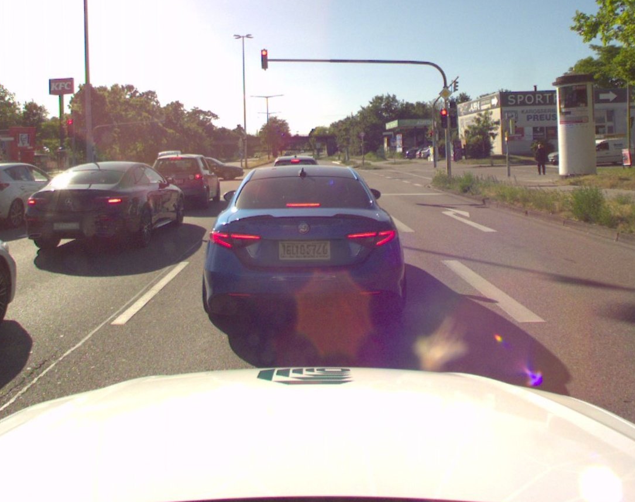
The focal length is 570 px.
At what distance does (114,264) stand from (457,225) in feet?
23.4

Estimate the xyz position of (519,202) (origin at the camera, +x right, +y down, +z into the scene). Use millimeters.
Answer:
(5255, -1324, 15120)

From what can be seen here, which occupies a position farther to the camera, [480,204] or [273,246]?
[480,204]

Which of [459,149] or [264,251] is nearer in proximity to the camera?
[264,251]

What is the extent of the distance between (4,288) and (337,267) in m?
3.04

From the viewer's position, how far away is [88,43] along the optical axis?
24522 millimetres

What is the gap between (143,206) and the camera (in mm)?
9124

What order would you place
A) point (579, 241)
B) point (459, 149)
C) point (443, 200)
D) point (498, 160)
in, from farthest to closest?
point (459, 149)
point (498, 160)
point (443, 200)
point (579, 241)

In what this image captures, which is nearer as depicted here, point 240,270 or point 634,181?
point 240,270

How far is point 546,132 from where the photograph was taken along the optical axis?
54.7 m

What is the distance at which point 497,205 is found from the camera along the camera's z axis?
16.0m

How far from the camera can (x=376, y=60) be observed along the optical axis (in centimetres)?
2393

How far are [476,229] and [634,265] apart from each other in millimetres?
3892

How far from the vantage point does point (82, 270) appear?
782cm

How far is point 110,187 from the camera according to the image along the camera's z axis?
8.69 m

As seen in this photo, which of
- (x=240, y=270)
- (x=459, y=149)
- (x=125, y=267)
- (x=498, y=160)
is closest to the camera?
(x=240, y=270)

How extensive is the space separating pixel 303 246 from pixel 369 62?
20883mm

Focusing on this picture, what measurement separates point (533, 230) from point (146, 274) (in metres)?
7.60

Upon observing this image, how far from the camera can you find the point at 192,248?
9336 millimetres

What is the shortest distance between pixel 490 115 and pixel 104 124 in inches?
1879

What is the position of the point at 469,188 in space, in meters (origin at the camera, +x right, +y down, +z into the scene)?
(5.19, -2.20, 19.72)

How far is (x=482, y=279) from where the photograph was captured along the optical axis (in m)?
7.05

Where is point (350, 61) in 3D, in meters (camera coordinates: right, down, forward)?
(1.40, -8.17, 23.91)
